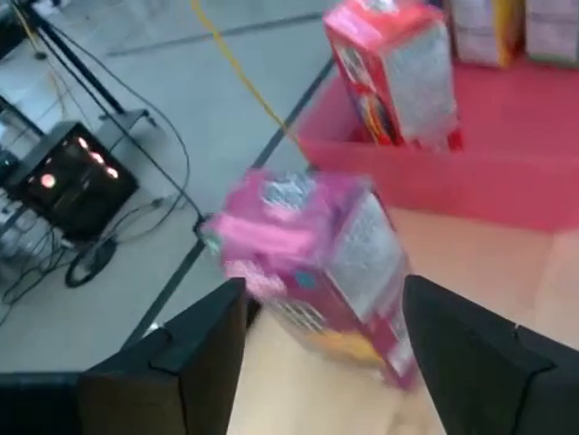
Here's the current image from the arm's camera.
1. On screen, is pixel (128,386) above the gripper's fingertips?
No.
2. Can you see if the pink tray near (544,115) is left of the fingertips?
No.
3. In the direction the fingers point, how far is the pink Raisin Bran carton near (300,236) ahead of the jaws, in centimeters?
3.3 cm.
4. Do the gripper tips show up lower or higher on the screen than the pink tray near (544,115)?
Lower.
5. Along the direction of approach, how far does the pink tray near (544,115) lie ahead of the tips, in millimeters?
190 mm.
